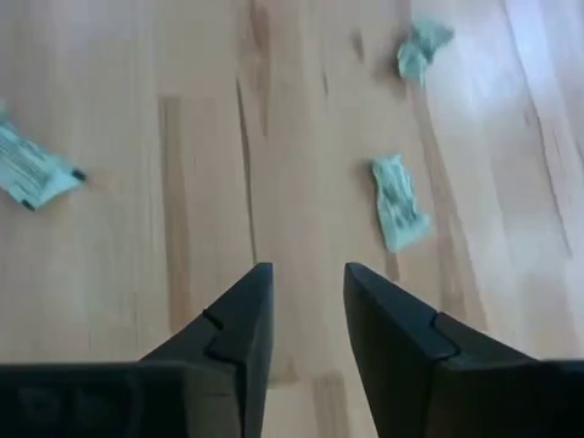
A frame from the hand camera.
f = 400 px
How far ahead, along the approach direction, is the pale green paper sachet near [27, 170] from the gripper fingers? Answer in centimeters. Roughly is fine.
8 centimeters
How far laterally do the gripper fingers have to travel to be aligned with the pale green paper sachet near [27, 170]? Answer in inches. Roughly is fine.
5 inches left
